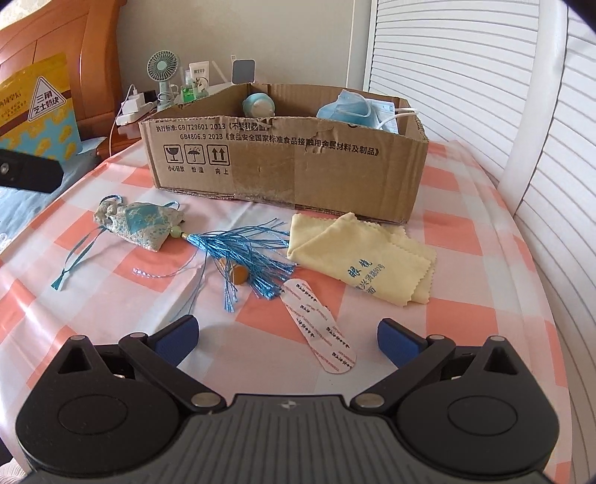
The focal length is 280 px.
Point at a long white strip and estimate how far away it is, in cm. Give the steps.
Position in the image: (320, 331)
Edge pixels: (302, 335), (333, 316)
Span in pixels = sqrt((333 - 302)**2 + (335 - 316)**2) = 36 px
Real span ~ 2.1 cm
Distance from the camera = focal length * real span / span in pixels = 280 * 2.1 / 36 = 16.3 cm
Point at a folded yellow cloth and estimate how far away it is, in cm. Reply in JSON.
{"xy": [365, 260], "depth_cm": 18.5}
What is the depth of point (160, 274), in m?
0.182
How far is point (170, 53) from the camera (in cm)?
60.2
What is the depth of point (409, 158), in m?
0.177
